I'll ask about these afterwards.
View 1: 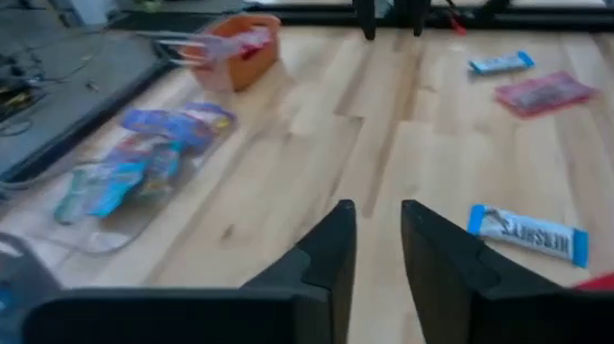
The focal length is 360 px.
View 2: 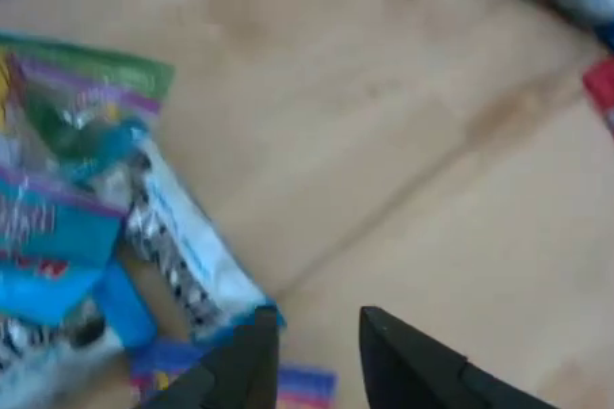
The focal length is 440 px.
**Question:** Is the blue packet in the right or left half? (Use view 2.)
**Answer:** Left.

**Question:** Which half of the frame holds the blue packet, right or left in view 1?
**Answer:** Right.

